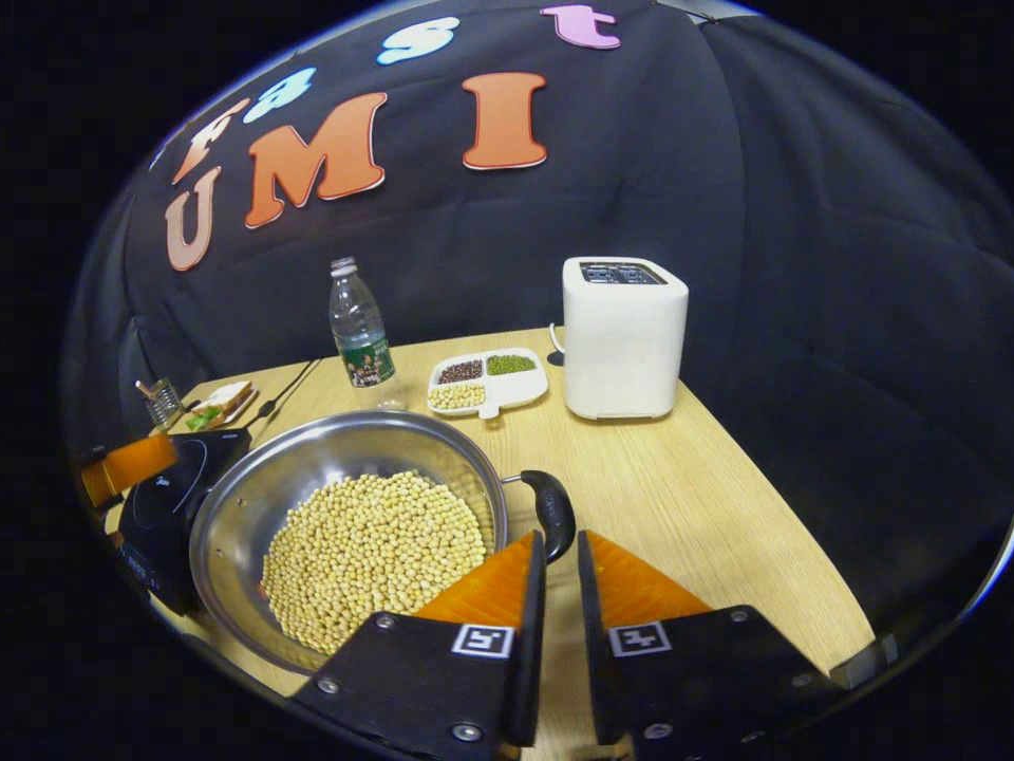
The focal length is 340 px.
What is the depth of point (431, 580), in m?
0.179
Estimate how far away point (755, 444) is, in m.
0.720
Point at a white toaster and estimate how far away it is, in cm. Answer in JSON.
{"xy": [623, 338], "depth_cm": 29.7}
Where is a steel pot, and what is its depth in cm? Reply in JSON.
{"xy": [342, 449], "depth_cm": 25.8}
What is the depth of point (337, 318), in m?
0.302
